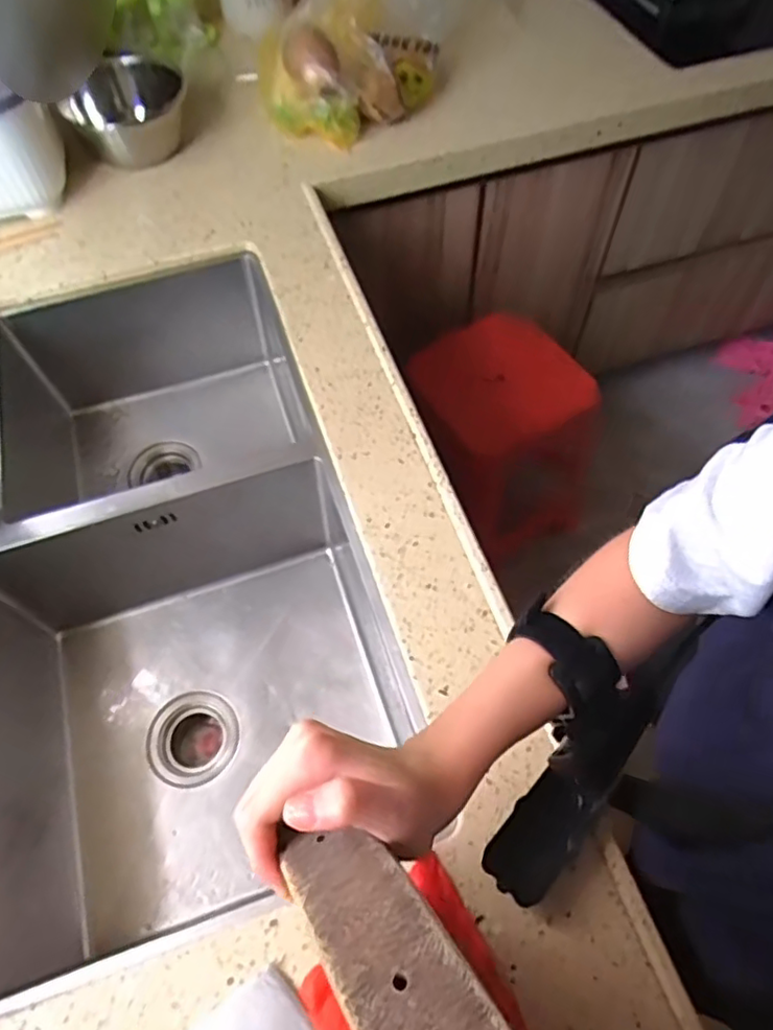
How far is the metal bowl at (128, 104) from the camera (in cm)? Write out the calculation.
Opposite edges: (57, 109), (182, 109)
Actual span ~ 19.6 cm
Span in the image = 182 - 57 = 125 px
Focal length ~ 630 px
Distance = focal length * actual span / span in the image = 630 * 19.6 / 125 = 98.8 cm
